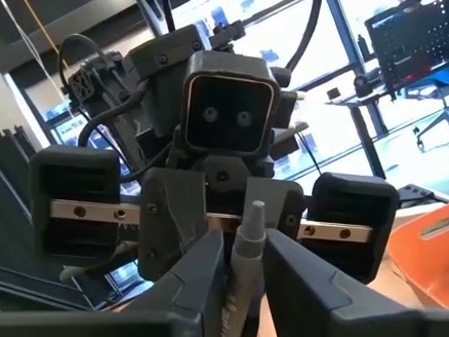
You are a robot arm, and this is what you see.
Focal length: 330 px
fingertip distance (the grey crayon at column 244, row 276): 0.6 inches
